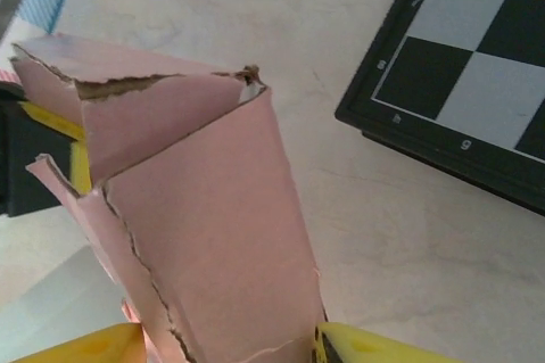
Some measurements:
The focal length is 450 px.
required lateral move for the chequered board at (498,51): right
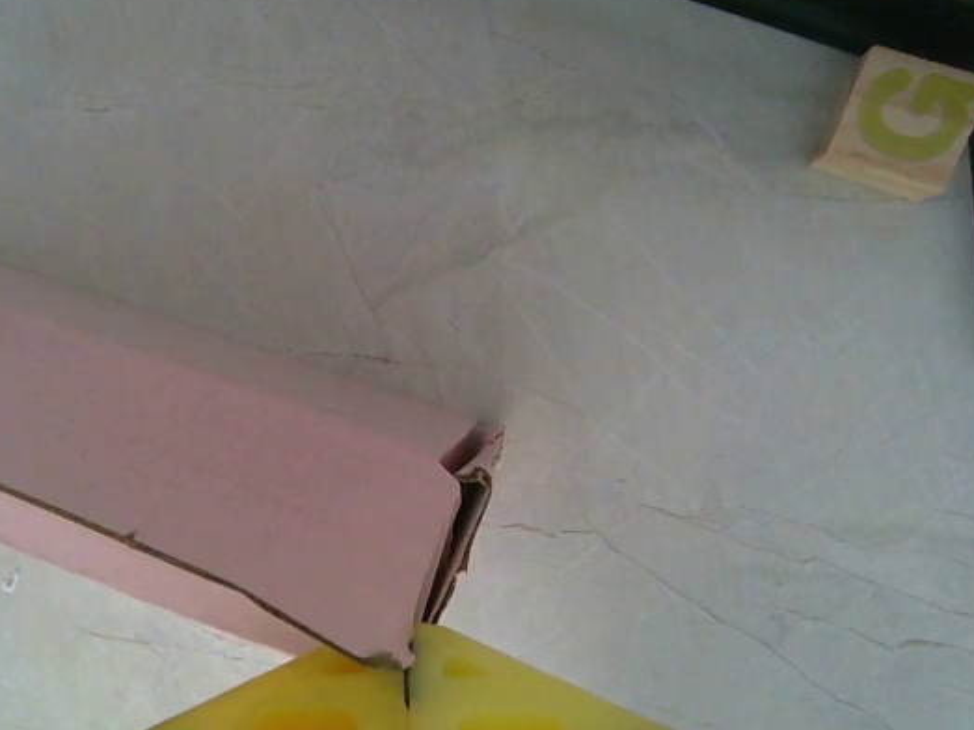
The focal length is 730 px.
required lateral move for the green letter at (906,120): right
